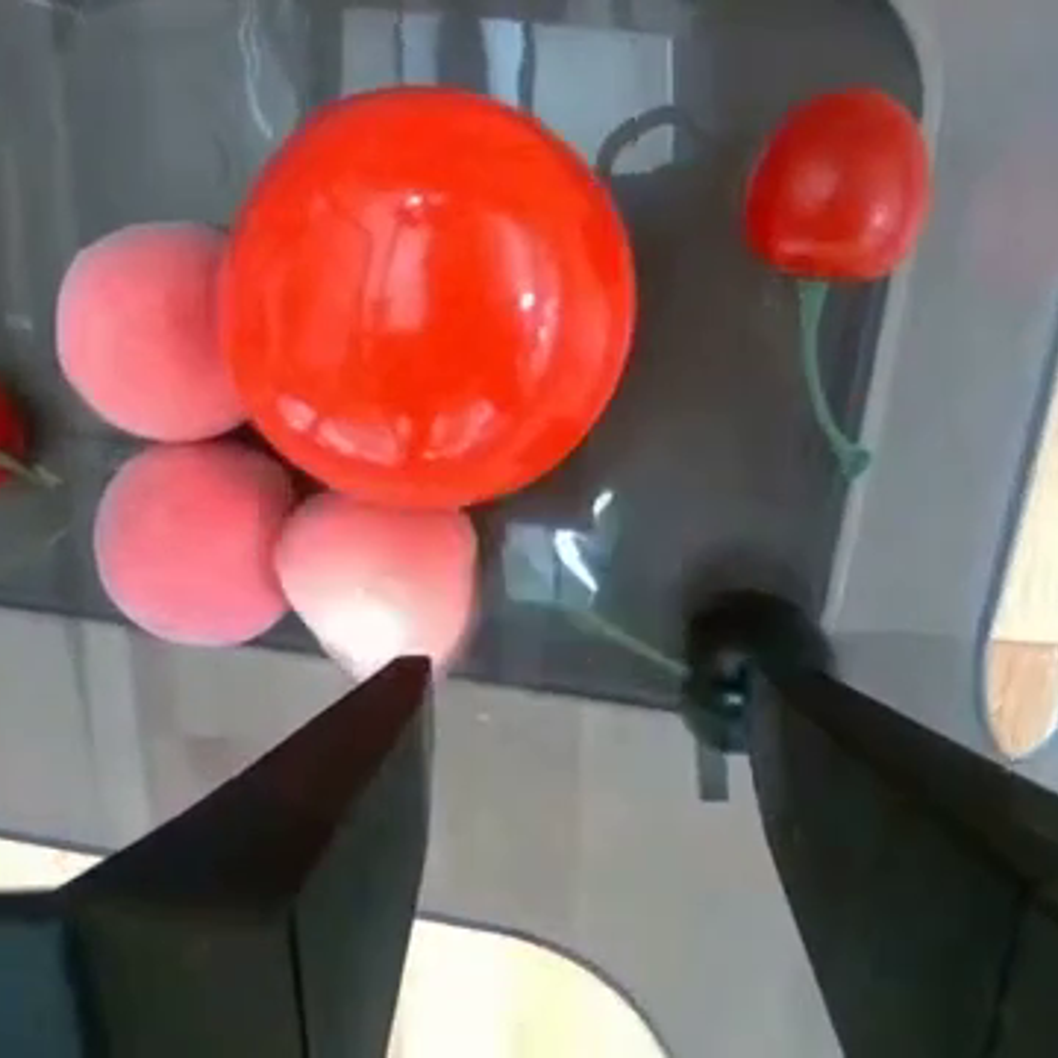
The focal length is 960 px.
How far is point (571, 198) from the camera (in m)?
0.108
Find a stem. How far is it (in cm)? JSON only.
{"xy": [850, 454], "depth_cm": 15.2}
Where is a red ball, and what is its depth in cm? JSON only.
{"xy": [424, 277], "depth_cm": 10.9}
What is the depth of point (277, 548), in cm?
14.6
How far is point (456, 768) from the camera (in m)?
0.180
